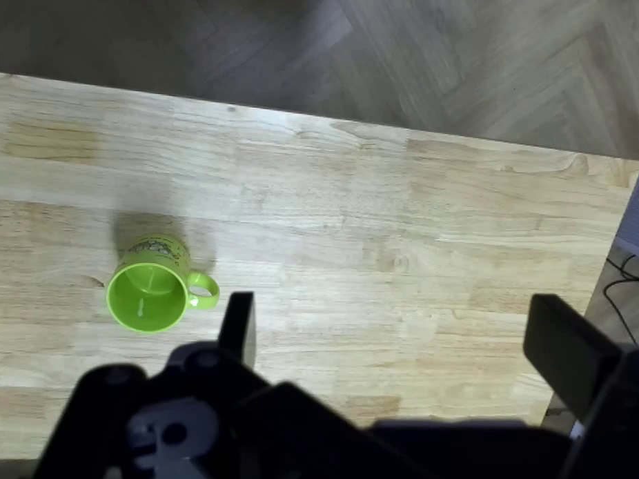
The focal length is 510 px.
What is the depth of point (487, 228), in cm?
68.8
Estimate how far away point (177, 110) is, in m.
0.570
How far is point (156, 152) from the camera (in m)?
0.583
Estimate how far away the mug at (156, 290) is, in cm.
56.4
